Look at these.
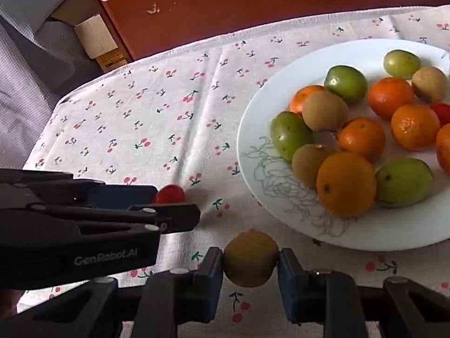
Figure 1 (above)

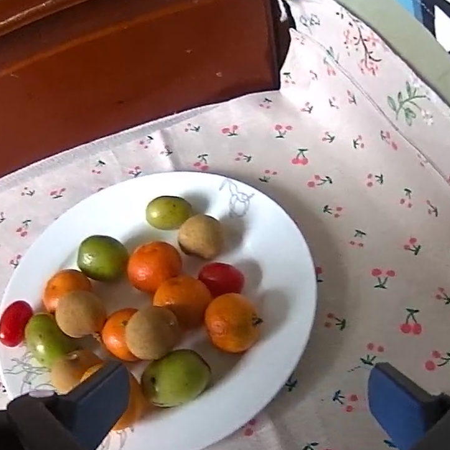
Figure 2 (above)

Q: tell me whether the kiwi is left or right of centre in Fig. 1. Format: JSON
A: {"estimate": "right"}
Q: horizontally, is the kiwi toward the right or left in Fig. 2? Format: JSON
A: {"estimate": "left"}
